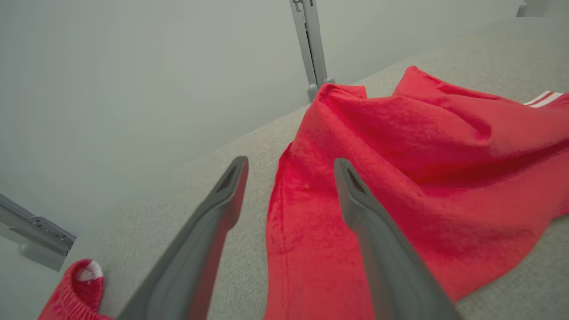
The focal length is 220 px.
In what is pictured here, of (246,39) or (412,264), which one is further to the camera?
(246,39)

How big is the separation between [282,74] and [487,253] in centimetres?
65.5

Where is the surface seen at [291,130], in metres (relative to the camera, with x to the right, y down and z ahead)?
(0.013, -0.040, 0.355)

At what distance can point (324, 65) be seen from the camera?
0.73 meters

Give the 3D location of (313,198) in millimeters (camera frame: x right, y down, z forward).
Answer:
(31, 47, 234)

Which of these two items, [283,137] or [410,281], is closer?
[410,281]

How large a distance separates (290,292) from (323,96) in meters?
0.18

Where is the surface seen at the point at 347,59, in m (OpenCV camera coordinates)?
(0.223, -0.331, 0.753)

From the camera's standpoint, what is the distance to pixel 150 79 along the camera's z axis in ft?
1.85

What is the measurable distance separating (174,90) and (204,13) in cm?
21.6

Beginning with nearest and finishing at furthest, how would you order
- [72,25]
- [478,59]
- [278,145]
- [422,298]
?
[422,298] → [278,145] → [478,59] → [72,25]

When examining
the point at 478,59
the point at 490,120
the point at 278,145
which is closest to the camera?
the point at 490,120

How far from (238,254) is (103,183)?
679 millimetres

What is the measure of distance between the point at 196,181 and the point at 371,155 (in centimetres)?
25.0

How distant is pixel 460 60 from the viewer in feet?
1.26

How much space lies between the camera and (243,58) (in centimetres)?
62.5

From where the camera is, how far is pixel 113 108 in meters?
0.56

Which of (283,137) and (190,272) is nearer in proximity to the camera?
(190,272)

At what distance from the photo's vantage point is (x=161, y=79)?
1.882 feet

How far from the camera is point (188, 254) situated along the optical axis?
61 mm

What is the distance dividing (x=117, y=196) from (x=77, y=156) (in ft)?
0.58

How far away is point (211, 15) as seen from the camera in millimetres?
543

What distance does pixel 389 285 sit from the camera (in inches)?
2.29
